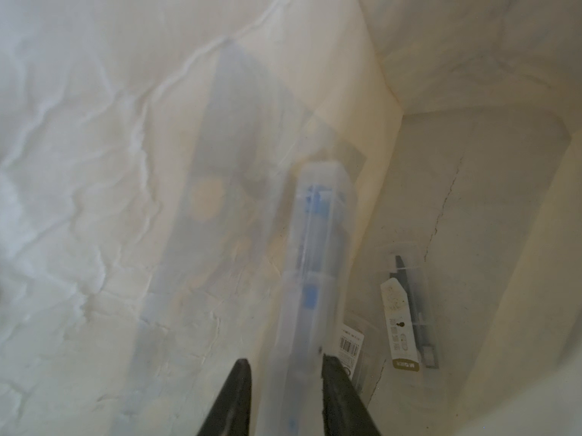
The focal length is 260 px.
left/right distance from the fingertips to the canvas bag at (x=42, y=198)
60 millimeters to the left

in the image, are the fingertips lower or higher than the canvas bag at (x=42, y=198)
lower

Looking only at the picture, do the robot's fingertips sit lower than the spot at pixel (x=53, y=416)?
no

